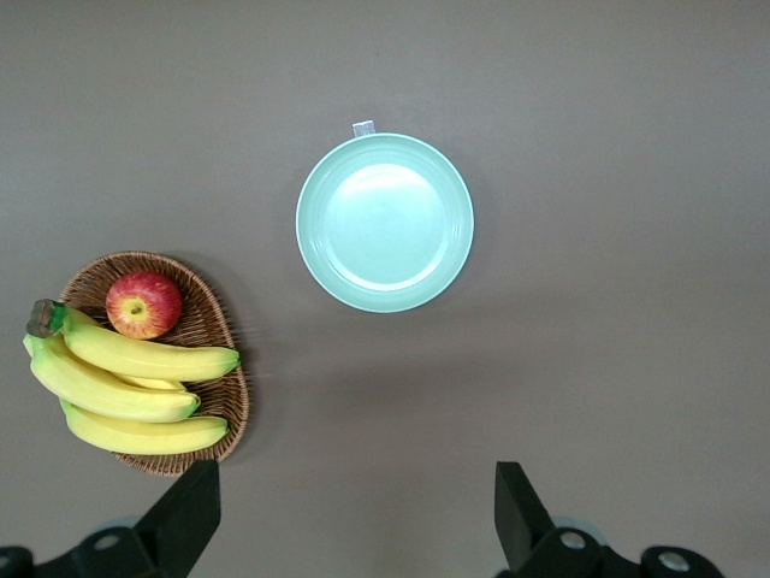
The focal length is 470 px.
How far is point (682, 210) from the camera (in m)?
0.526
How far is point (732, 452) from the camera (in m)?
0.575
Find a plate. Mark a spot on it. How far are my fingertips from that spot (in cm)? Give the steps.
Where the fingertips would meet: at (359, 470), depth ≈ 16.4 cm
Plate: at (383, 207), depth ≈ 53.3 cm
Forward = object depth - fingertip depth = 53.3 - 16.4 = 36.9 cm
Right of the fingertips ≈ 0.4 cm
Down from the fingertips ≈ -16.1 cm
Distance = √(forward² + right² + down²) = √(36.9² + 0.4² + (-16.1)²) = 40.3 cm
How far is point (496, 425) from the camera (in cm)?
57.8
